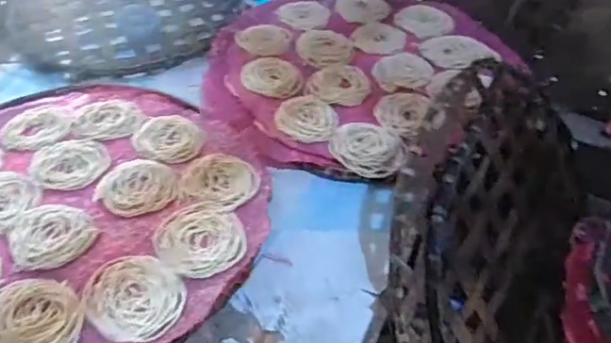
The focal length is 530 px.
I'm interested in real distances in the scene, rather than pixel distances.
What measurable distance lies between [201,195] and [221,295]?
0.381ft

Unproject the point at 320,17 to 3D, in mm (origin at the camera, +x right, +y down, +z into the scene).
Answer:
(19, -227, 785)

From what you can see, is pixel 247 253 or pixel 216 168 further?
pixel 216 168

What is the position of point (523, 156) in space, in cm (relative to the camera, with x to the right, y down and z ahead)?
(23.7, -1.8, 62.9)

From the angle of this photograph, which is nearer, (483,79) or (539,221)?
(483,79)

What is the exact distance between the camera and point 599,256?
0.493 meters

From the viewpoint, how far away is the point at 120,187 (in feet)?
1.736

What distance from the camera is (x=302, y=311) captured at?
48.1 centimetres

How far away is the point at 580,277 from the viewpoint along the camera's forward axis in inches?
19.54

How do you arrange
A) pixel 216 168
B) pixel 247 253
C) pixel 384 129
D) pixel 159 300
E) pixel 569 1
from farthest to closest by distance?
pixel 569 1, pixel 384 129, pixel 216 168, pixel 247 253, pixel 159 300

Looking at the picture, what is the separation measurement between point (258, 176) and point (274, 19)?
1.025 ft

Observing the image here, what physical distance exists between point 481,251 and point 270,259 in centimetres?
21.8

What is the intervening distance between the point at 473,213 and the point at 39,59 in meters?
0.593

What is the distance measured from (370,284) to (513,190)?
0.718 ft

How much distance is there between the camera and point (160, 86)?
665mm

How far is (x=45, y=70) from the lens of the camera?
68.8 centimetres

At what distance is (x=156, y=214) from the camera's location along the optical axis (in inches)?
20.12

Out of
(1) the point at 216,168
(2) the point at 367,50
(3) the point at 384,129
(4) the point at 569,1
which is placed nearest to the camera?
(1) the point at 216,168

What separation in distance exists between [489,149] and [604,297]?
0.580 feet

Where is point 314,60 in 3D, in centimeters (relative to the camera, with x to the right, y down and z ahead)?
(1.0, -14.9, 71.6)

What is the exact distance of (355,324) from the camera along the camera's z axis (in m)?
0.473

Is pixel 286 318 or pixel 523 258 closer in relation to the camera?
pixel 286 318

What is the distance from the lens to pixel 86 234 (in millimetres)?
481
